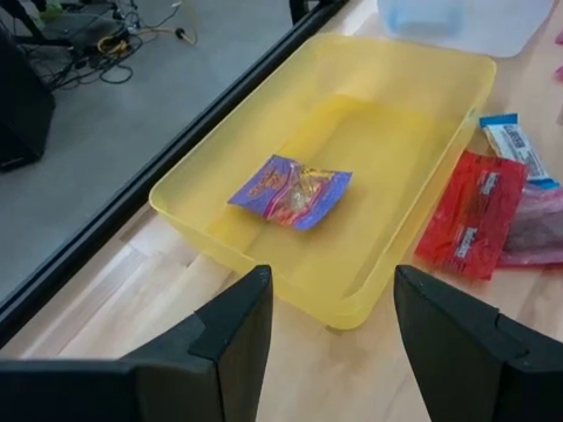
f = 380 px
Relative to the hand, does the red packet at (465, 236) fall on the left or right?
right

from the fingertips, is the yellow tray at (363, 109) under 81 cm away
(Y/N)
Y

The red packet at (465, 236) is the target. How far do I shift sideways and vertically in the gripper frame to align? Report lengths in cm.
11.0 cm to the right, 5.5 cm down

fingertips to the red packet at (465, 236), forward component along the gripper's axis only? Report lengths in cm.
roughly 16.0 cm

